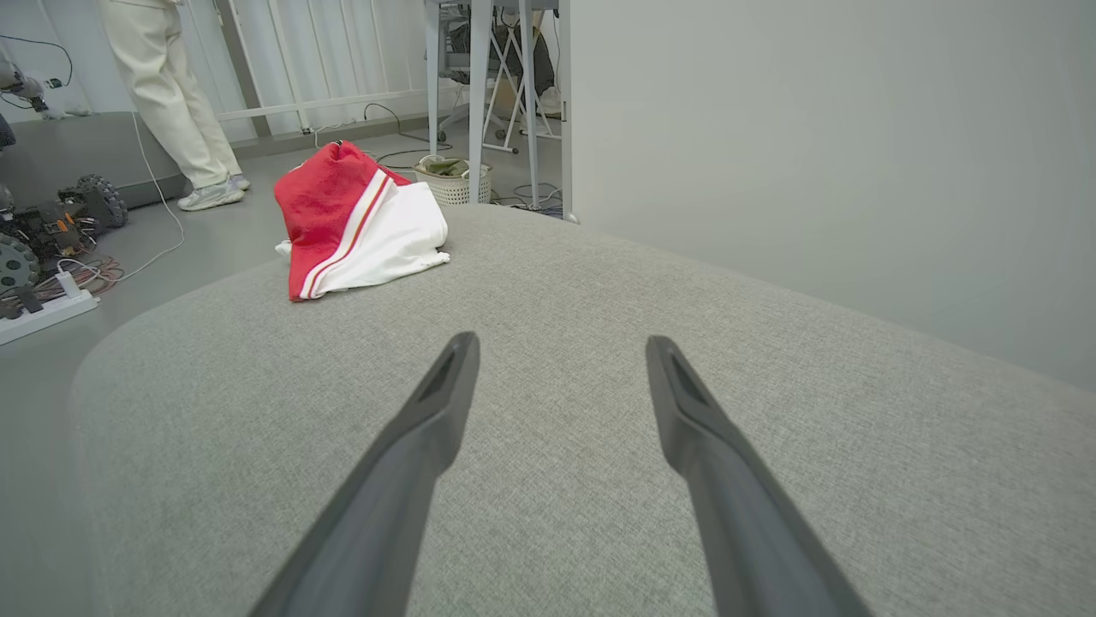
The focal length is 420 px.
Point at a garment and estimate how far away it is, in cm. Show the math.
Location: (351, 223)
Opposite edges: (287, 230), (432, 194)
Apparent size = sqrt((432 - 287)^2 + (230 - 194)^2) = 149 px
Physical size ≈ 14.4 cm
Depth = focal length * physical size / apparent size = 420 * 14.4 / 149 = 40.6 cm
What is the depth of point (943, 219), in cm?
43.2
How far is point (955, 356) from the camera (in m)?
0.287
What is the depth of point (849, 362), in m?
0.276
